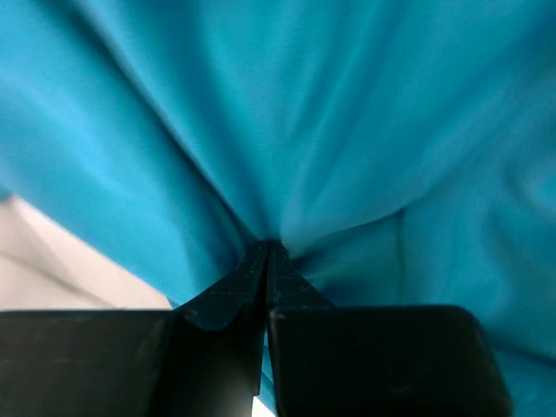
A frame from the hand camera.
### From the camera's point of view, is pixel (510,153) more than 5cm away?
Yes.

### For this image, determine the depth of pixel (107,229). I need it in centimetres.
16.3cm.

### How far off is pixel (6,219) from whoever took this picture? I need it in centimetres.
27.8cm.

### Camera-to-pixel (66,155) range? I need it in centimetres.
14.8cm.

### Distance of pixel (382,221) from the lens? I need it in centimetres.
12.1cm.

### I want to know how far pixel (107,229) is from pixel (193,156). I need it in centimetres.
6.9cm.

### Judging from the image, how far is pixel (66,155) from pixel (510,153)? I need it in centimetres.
16.9cm.

